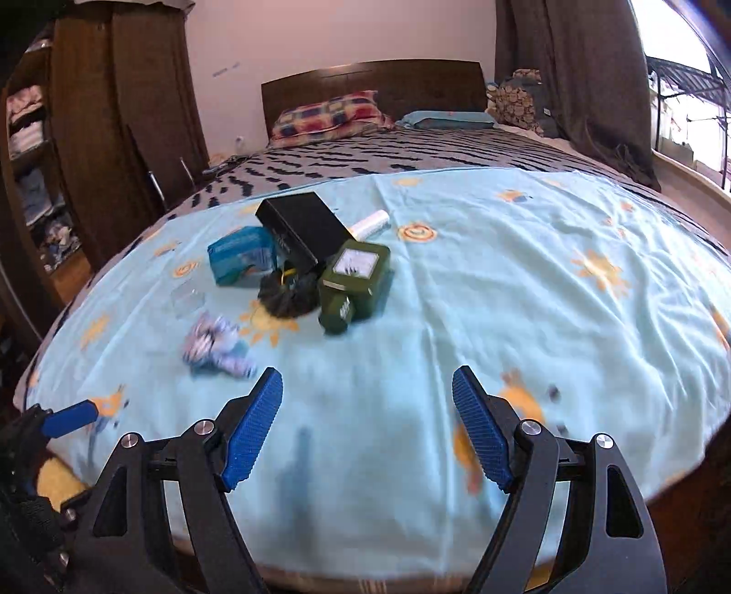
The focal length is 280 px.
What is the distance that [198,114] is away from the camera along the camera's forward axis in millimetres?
1467

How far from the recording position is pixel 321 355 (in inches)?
6.65

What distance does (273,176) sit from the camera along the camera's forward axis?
776 mm

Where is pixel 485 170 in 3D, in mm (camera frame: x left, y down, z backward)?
(-236, -253, -469)

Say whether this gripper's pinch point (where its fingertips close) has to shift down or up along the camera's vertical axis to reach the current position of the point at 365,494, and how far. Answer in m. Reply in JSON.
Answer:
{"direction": "down", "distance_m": 0.048}

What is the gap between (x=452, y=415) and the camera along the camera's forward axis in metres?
0.12

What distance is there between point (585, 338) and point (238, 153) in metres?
2.13

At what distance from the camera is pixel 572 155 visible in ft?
2.44

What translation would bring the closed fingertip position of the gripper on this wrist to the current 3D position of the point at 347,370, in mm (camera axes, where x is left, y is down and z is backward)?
(10, 3, -26)

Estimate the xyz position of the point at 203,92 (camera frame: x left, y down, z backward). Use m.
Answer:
(1.175, -1.517, -1.374)

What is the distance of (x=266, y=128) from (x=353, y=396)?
6.520ft

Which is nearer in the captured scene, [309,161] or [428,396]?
[428,396]

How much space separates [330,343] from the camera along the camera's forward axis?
177mm

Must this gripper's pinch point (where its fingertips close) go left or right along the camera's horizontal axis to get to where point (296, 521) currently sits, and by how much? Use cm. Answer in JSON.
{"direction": "left", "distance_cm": 3.2}

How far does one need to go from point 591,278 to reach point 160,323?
390 mm

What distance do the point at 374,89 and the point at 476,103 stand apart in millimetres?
684

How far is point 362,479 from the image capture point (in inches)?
4.20

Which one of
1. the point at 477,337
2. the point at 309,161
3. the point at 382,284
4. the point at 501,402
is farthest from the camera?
the point at 309,161

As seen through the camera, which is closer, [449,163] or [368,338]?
[368,338]

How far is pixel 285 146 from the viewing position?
1.31 meters

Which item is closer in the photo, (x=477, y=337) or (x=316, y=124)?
(x=477, y=337)

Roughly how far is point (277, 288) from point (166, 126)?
1873 mm

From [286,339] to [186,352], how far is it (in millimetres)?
74

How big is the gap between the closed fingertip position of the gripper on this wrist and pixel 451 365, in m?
0.05

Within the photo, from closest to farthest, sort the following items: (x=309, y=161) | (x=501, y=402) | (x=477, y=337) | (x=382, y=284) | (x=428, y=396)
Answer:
1. (x=501, y=402)
2. (x=428, y=396)
3. (x=477, y=337)
4. (x=382, y=284)
5. (x=309, y=161)

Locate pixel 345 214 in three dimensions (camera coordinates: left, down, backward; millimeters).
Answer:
(25, -114, -360)

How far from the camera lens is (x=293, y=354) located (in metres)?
0.17
